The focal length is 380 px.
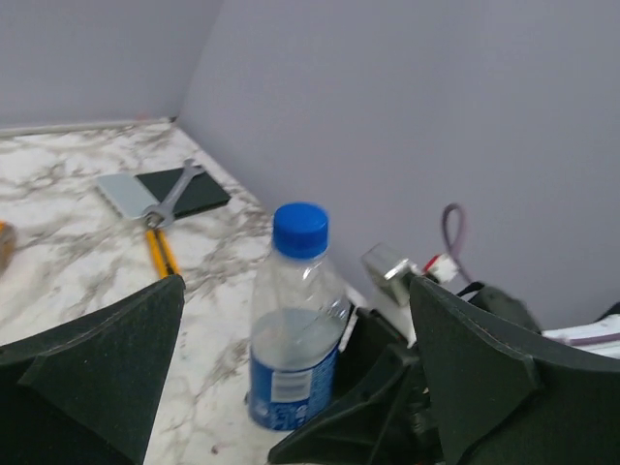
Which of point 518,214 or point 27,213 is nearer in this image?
point 27,213

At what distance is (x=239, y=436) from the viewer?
0.466 metres

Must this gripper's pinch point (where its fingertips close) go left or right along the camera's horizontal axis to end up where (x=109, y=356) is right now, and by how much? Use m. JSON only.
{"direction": "left", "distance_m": 0.045}

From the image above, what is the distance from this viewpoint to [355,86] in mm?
723

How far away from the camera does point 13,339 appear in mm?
406

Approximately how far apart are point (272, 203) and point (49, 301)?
20.00 inches

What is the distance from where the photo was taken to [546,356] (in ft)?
0.235

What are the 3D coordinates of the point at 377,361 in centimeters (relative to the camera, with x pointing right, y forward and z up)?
(4.8, 28.4, -9.3)

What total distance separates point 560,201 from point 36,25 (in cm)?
85.9

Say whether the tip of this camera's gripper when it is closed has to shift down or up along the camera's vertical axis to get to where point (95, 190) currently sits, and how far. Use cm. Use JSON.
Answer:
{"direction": "up", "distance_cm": 9.5}

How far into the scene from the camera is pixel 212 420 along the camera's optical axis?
1.514 ft

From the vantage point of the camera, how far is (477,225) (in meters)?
0.708

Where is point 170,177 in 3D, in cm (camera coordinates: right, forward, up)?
(-26.3, 70.1, 11.0)

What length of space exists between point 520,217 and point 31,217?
774 mm

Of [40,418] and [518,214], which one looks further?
[518,214]

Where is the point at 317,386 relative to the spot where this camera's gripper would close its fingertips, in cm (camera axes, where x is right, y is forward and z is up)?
(1.0, 11.0, -8.3)

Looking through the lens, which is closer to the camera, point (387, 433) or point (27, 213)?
point (387, 433)

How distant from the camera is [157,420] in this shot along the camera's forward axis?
0.428 meters

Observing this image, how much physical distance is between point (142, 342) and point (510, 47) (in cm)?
69.1

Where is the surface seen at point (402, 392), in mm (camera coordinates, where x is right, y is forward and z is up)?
(64, 272, -112)

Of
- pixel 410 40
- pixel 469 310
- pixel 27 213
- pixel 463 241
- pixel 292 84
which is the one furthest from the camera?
pixel 292 84

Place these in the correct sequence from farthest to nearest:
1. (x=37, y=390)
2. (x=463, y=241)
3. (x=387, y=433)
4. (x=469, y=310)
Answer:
1. (x=463, y=241)
2. (x=387, y=433)
3. (x=469, y=310)
4. (x=37, y=390)

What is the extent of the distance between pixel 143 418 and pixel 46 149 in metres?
0.669

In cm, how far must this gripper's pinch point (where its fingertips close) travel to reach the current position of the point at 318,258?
6.4

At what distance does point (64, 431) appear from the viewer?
0.078m

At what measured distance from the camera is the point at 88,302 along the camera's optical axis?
1.574 feet

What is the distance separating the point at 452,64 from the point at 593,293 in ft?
1.533
